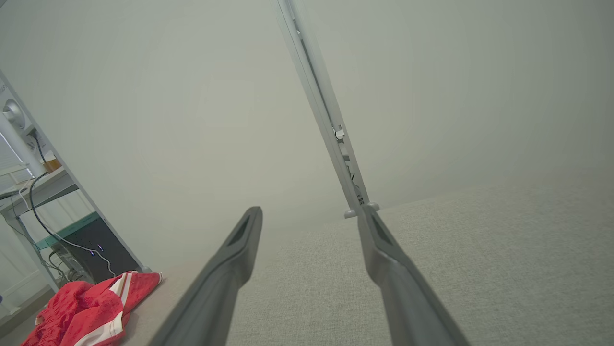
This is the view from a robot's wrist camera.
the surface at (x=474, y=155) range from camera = 61.2 centimetres.
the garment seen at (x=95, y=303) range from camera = 39.9 centimetres.
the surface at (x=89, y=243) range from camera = 132.5 centimetres.
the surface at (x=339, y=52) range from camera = 58.7 centimetres.
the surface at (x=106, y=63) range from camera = 69.5 centimetres.
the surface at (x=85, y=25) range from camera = 65.7 centimetres.
